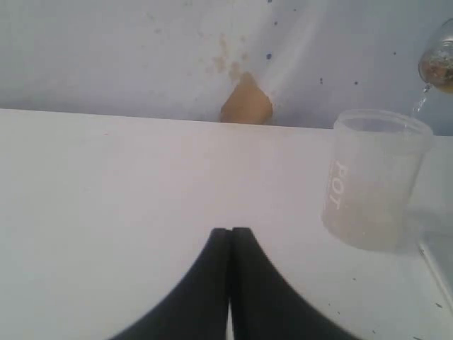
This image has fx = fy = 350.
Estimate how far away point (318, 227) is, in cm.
42.2
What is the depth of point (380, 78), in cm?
64.9
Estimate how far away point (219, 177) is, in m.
0.50
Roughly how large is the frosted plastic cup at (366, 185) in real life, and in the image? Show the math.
Real size ≈ 15.5 cm
Edge pixels: (348, 243), (390, 112)
Apparent size = √((390 − 348)² + (243 − 112)²) = 138 px
